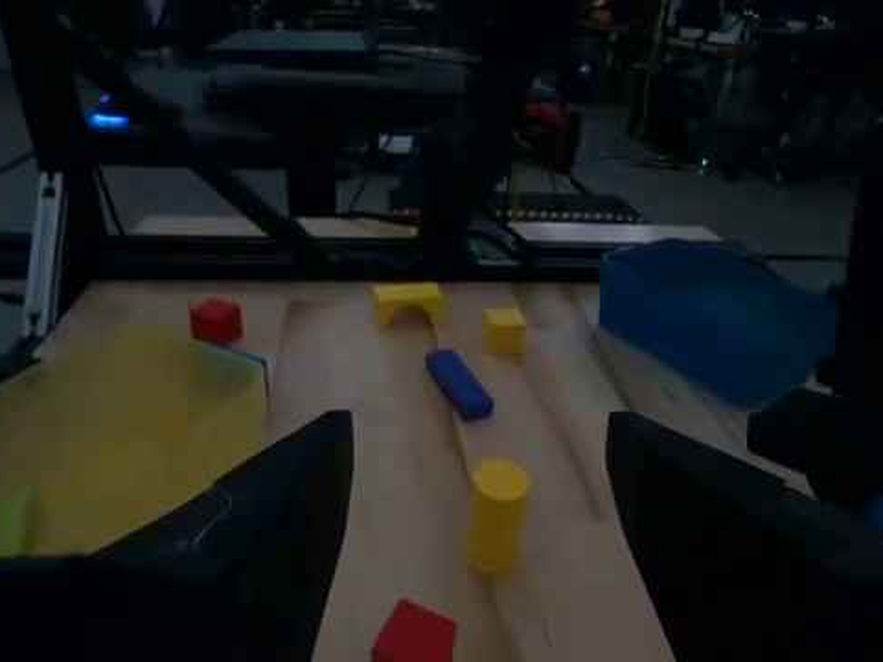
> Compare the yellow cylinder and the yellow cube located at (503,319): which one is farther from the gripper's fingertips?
the yellow cube
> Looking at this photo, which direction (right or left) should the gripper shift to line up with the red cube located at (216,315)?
left
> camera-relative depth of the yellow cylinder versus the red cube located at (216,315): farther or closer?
closer
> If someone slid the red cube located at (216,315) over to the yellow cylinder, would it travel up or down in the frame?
down
